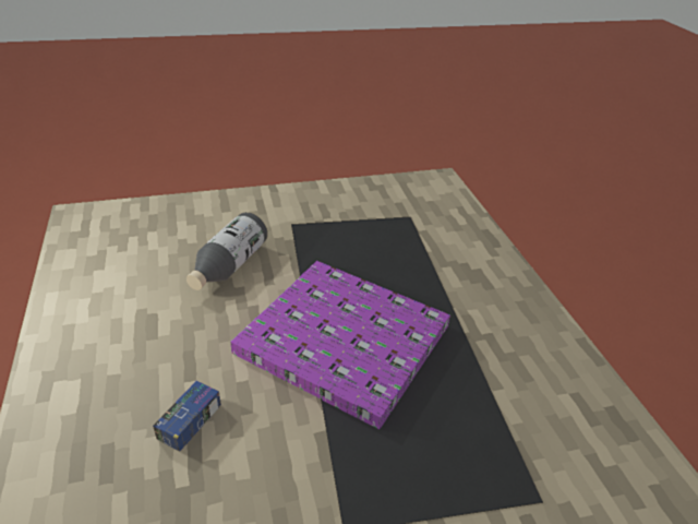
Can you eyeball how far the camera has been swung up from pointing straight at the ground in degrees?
52°
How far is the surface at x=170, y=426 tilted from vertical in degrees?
89°
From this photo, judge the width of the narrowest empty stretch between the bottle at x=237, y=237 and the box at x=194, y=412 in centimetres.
20 cm
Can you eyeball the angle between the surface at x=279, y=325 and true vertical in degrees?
90°
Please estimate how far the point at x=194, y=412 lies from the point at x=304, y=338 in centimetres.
20 cm
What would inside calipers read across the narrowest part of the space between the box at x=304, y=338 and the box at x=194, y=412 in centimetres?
8 cm
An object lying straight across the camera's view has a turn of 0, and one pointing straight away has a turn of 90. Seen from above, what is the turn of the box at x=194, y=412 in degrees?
62°
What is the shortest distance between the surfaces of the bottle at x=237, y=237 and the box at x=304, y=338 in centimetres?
10 cm
